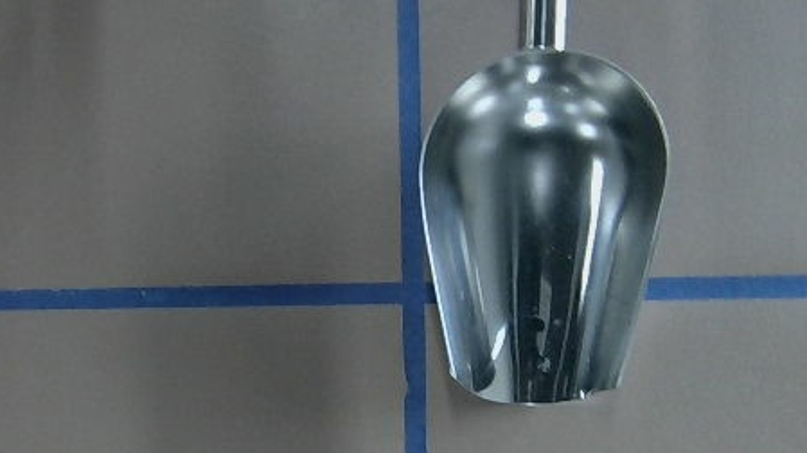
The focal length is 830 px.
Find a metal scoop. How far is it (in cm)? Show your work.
Pixel: (547, 148)
Opposite edges: (445, 106), (665, 145)
Span in the image = sqrt((665 - 445)^2 + (145 - 106)^2) = 223 px
Actual span ≈ 8.6 cm
Distance from the camera = focal length * actual span / span in the image = 830 * 8.6 / 223 = 32.0 cm
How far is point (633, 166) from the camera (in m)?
0.33
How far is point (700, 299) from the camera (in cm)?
36.2
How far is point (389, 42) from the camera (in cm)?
38.7
